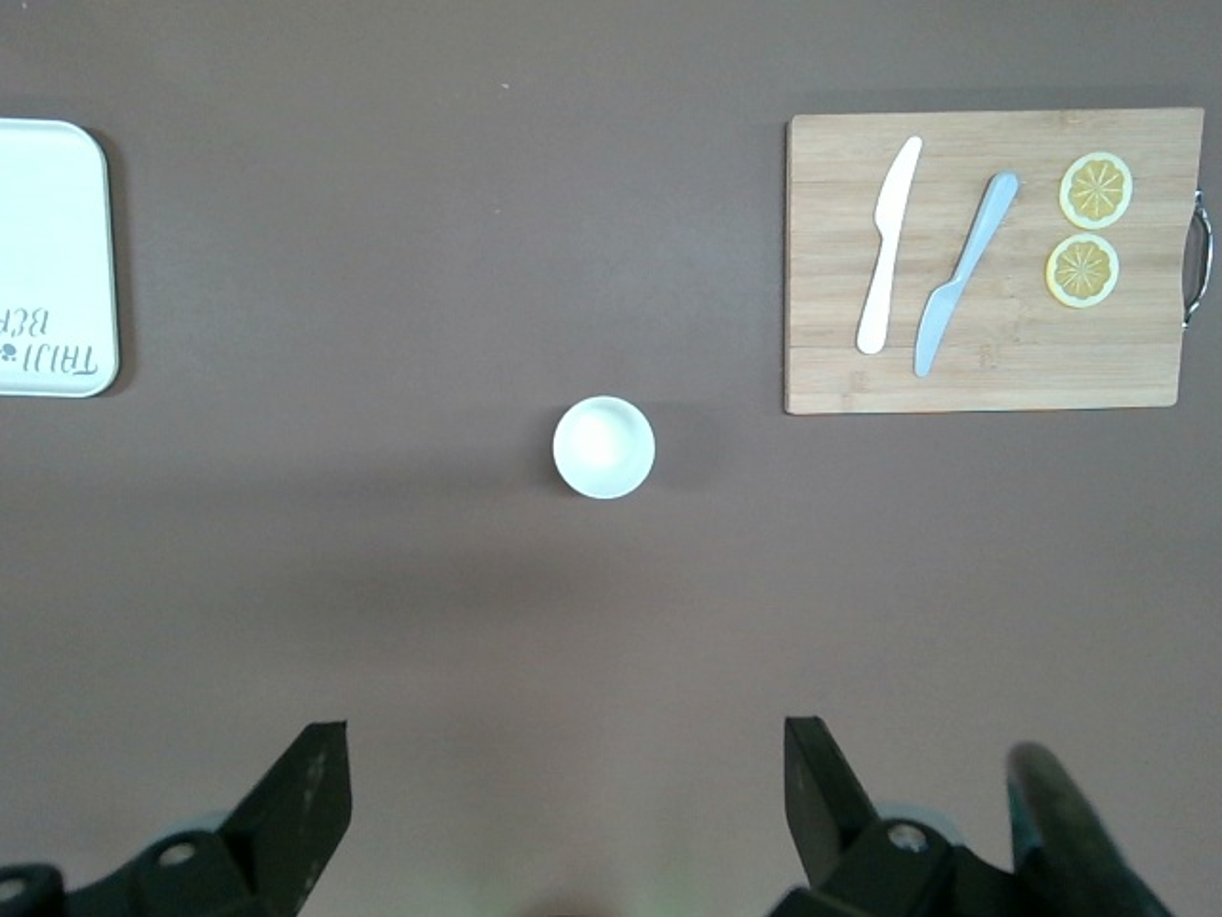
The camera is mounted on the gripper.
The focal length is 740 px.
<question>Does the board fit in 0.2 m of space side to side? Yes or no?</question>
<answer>No.</answer>
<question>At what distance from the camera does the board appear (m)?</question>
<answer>Approximately 0.608 m.</answer>
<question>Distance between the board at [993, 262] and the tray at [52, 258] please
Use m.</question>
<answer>Approximately 0.778 m.</answer>
